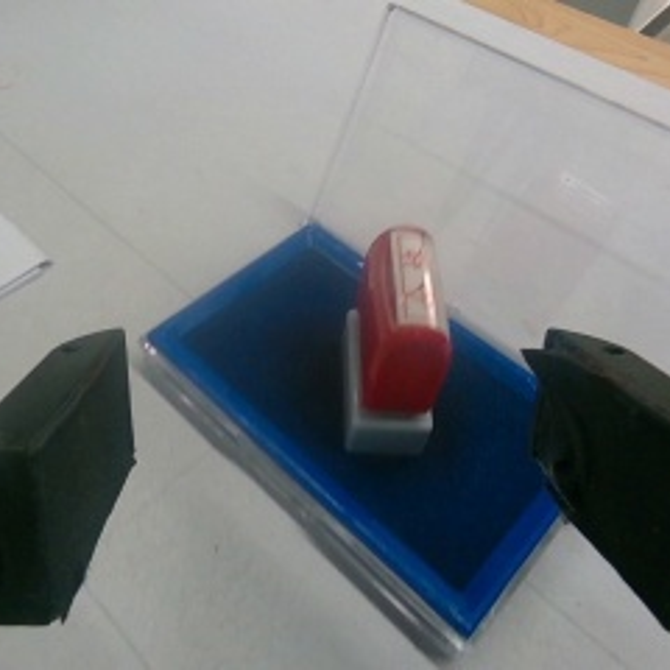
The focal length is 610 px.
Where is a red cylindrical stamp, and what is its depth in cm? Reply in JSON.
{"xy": [400, 300], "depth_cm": 15.1}
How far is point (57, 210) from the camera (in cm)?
26.7
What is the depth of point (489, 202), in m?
0.217
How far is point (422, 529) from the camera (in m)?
0.171
